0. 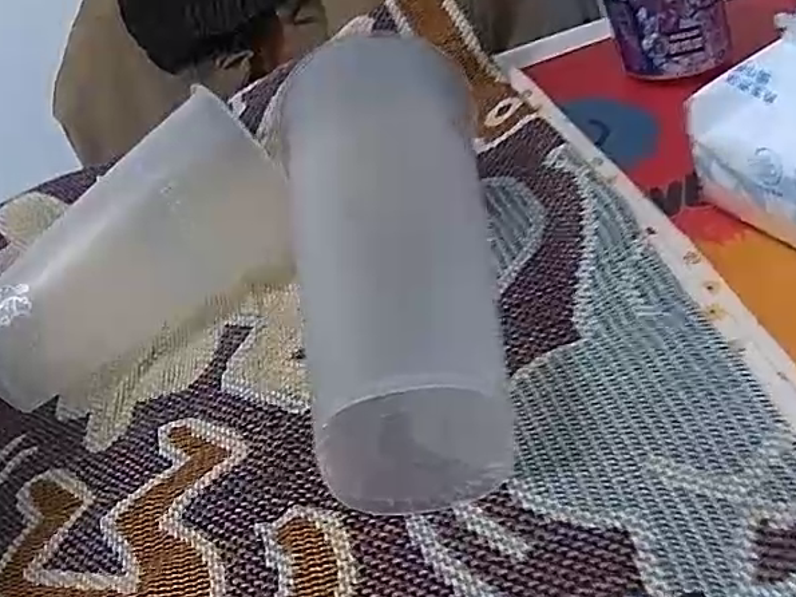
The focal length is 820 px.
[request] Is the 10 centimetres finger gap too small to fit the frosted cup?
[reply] nope
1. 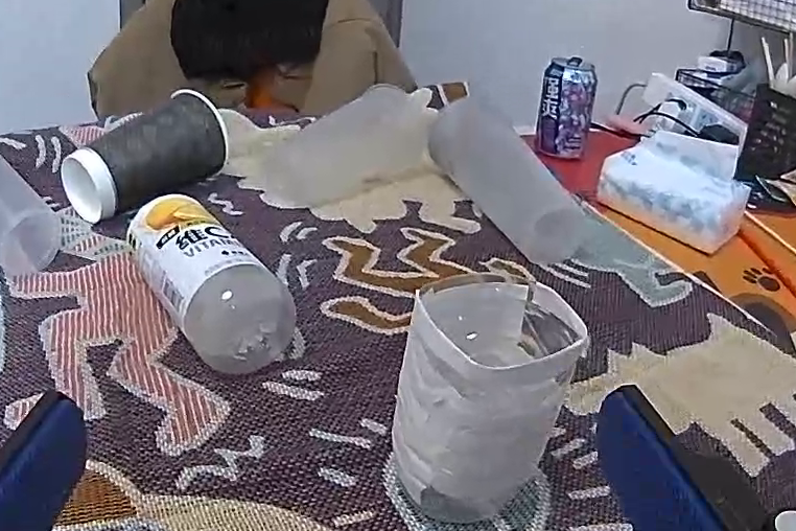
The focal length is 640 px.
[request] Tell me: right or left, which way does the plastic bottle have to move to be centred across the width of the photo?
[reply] right
